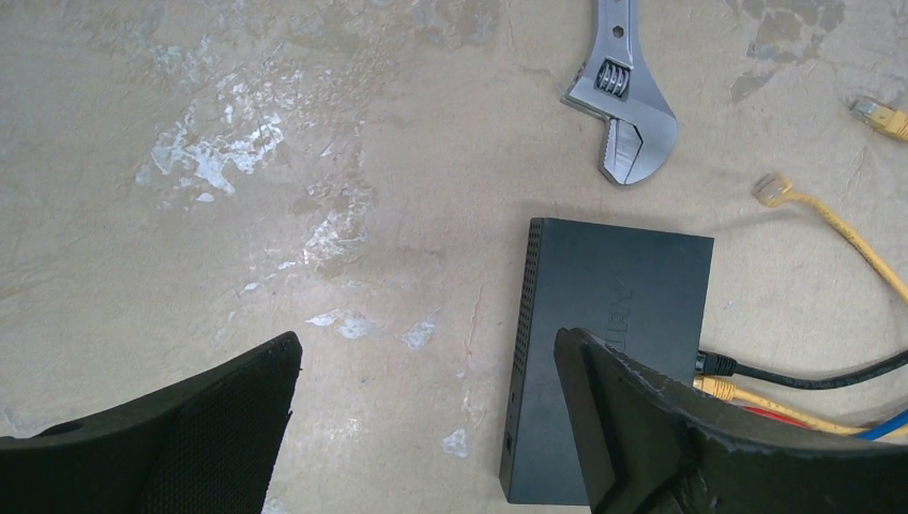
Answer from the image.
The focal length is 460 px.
the yellow plug near (880, 117) distance (gripper tips) - 13 inches.
